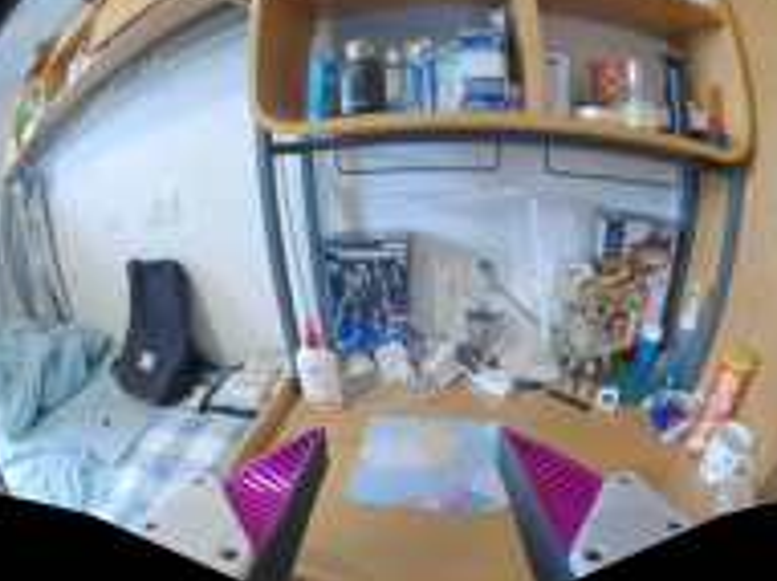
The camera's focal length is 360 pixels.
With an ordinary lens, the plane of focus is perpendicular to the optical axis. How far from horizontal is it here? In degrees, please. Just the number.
67
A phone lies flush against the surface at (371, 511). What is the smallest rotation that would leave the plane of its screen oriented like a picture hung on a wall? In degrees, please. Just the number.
90
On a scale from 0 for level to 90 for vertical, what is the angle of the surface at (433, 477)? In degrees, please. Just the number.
0
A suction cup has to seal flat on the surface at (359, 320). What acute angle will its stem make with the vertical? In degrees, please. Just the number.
90
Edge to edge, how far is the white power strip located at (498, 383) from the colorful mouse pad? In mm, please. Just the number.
70
